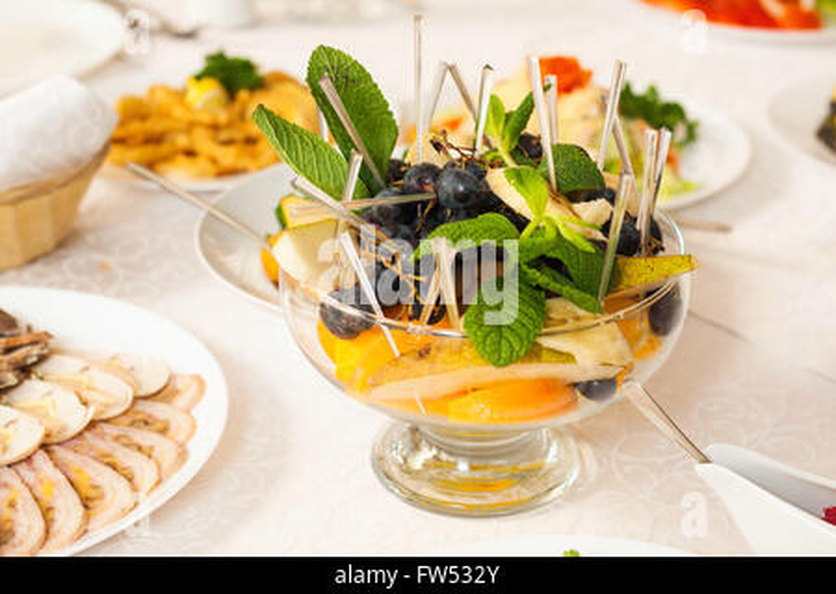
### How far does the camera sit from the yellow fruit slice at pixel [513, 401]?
68.7 centimetres

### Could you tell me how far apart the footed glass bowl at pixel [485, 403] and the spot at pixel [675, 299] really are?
11.3 centimetres

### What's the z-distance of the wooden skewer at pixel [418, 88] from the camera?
78.8 centimetres

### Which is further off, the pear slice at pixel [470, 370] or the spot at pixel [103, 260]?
the spot at pixel [103, 260]

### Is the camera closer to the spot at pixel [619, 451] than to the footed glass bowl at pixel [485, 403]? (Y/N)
N

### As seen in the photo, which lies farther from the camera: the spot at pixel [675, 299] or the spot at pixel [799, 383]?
the spot at pixel [799, 383]

